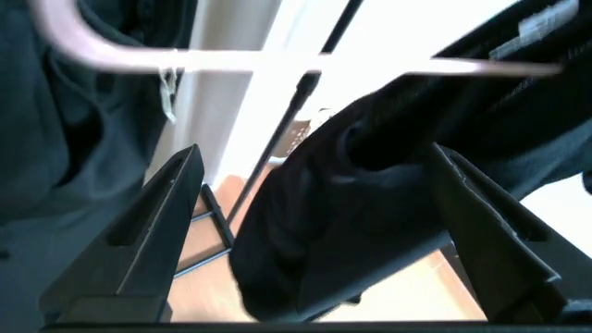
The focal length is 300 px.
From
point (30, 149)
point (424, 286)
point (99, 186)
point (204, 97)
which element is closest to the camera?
point (30, 149)

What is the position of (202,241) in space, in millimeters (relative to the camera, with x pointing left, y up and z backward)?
(347, -287, -1137)

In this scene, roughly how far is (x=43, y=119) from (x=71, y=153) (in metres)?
0.034

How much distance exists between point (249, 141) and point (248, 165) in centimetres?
18.6

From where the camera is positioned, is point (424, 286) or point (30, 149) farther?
point (424, 286)

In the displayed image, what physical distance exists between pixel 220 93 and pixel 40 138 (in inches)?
25.44

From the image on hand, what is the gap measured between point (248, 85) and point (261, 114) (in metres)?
0.212

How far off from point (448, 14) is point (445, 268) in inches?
47.27

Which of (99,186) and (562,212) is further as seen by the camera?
(562,212)

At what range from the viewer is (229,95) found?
821 mm

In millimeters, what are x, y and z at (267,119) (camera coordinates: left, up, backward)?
(90, 165, -1060)

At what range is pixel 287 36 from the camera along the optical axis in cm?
72.1

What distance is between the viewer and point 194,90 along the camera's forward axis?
78.5 centimetres

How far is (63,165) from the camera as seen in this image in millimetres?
208

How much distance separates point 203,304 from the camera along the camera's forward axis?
3.362 feet

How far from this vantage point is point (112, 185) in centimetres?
28.0

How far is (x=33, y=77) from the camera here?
0.564 feet

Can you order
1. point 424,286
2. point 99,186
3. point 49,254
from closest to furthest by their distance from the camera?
point 99,186 < point 49,254 < point 424,286

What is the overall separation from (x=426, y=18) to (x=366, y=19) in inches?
8.91

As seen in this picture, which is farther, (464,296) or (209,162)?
(464,296)

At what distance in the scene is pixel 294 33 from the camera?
0.723 metres

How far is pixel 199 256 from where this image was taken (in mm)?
1104

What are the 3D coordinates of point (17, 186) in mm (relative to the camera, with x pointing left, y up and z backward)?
(181, -13, -194)
